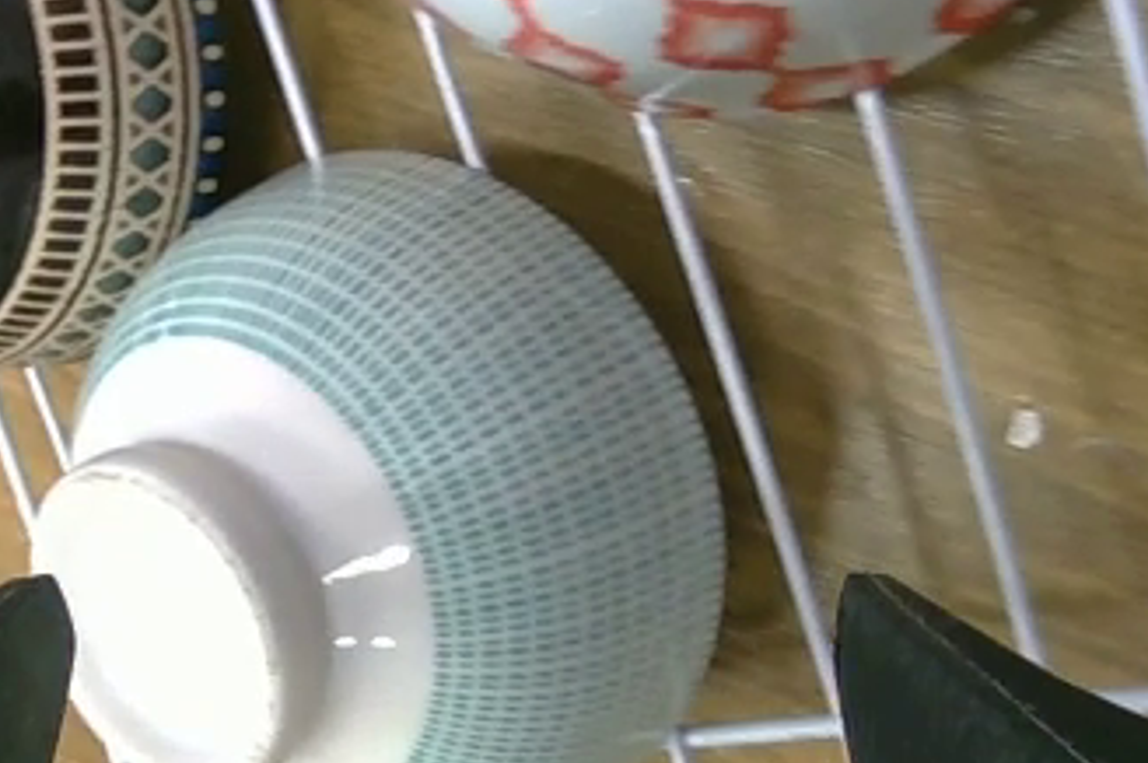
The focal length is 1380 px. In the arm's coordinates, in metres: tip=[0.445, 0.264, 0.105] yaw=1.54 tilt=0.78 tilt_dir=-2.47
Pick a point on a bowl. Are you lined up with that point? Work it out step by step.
Bowl: pixel (379, 540)
Going straight down, the gripper lands at: (664, 471)
Offset right in the image ~ -0.024 m
Offset up in the image ~ -0.004 m
Image right, in the arm's axes = (cos(yaw), sin(yaw)) = (cos(1.54), sin(1.54)) = (0.031, 1.000)
Image up, in the arm's axes = (-sin(yaw), cos(yaw)) = (-1.000, 0.031)
Move = offset right * image right + offset up * image up = -0.024 * (0.031, 1.000) + (-0.004) * (-1.000, 0.031) = (0.003, -0.024) m
Target = tip + move = (0.445, 0.264) + (0.003, -0.024) = (0.448, 0.240) m
Distance to move = sqrt(0.003**2 + (-0.024)**2) = 0.024 m
Lined up (within 0.02 m)? 0.024 >= 0.02, so no
